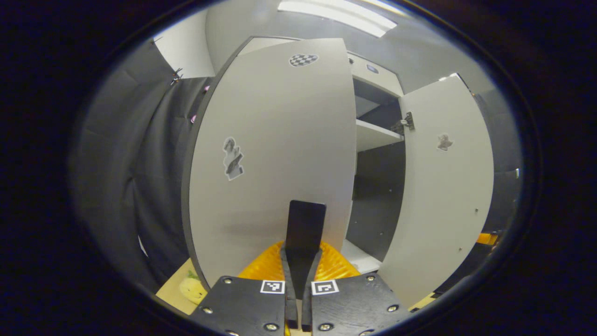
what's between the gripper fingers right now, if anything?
There's a dark, flat, upright piece at the fingers, seen against the pale panel.
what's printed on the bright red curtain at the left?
The curtain-like cloth on the left is black or dark grey, not bright red.
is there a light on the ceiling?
Yes, there's a bright light up at the top of the view.
How much farther into the scene does the figure sticker seen at (232, 158) lie than the spot seen at (306, 224) (centimetres)? A rough figure will do.
6
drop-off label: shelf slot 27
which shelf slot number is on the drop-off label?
The drop-off label says shelf slot 27.
